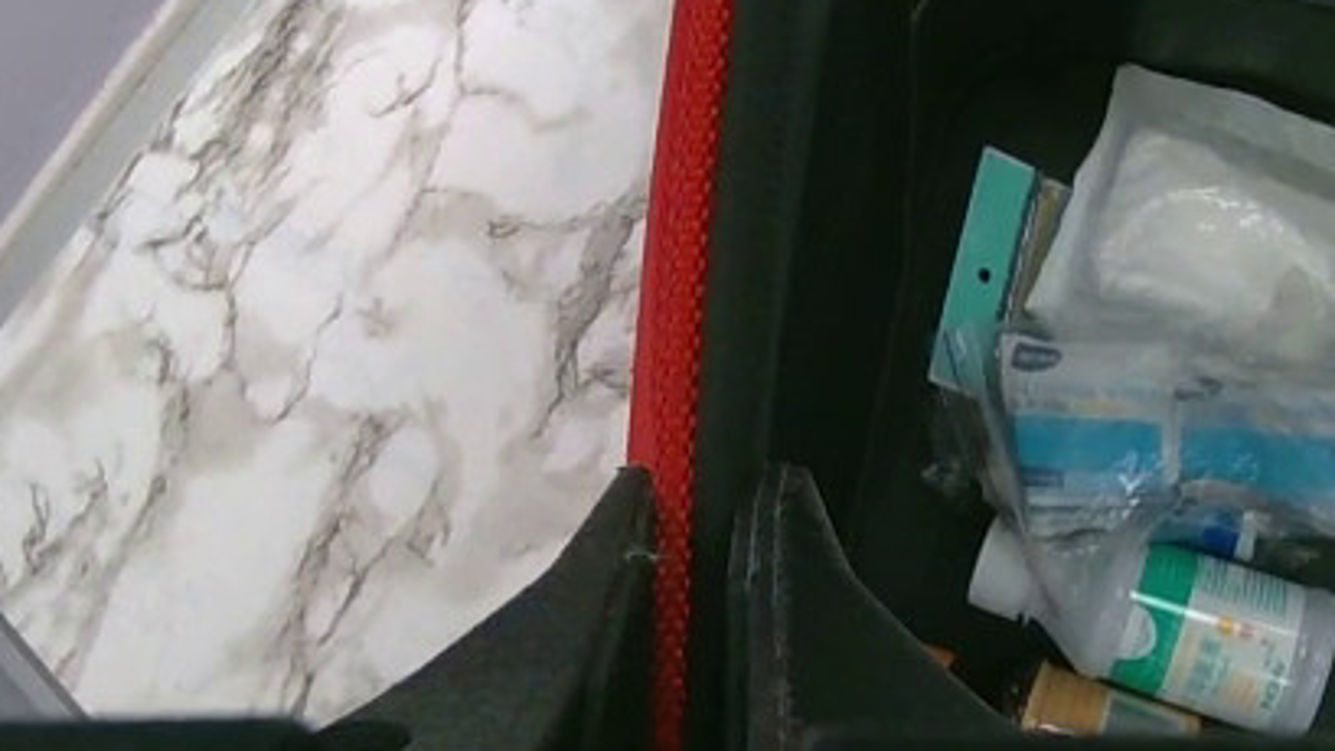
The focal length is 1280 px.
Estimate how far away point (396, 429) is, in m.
0.479
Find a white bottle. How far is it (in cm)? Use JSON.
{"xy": [1193, 631], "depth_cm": 35.3}
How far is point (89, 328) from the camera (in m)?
0.520
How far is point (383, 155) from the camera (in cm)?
50.0
